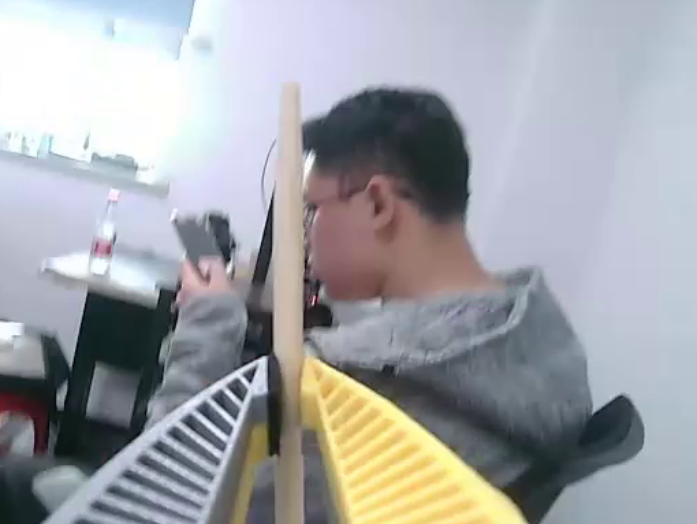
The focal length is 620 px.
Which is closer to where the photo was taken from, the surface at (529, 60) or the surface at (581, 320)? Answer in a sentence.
Between the surface at (529, 60) and the surface at (581, 320), the lens is nearest to the surface at (581, 320).
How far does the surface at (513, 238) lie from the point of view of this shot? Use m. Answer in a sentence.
The photo places the surface at (513, 238) at a depth of 1.92 m.
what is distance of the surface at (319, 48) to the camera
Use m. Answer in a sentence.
The photo places the surface at (319, 48) at a depth of 1.94 m.
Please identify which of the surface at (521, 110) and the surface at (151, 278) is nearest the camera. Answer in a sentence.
From the camera's viewpoint, the closer of the surface at (521, 110) and the surface at (151, 278) is the surface at (151, 278).
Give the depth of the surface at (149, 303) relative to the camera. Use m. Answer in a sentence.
The distance from the camera to the surface at (149, 303) is 1.46 m.
